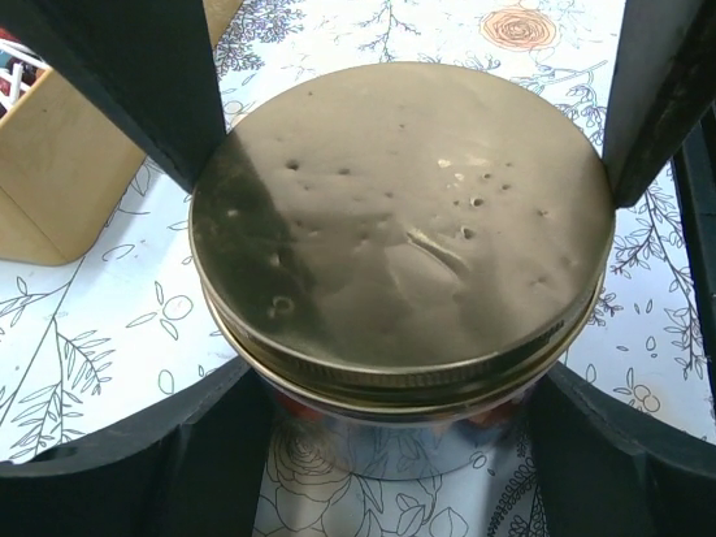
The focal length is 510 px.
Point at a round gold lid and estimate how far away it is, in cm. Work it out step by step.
Pixel: (403, 219)
Opposite edges: (191, 224), (612, 224)
Size in the image = 612 − 191 = 421 px
Real size ≈ 7.8 cm
Depth = focal length × real size ÷ size in the image = 510 × 7.8 ÷ 421 = 9.4 cm
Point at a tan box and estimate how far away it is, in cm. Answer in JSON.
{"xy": [68, 163], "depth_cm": 15.9}
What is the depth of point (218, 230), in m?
0.093
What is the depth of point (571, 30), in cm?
25.1
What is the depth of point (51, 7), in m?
0.066
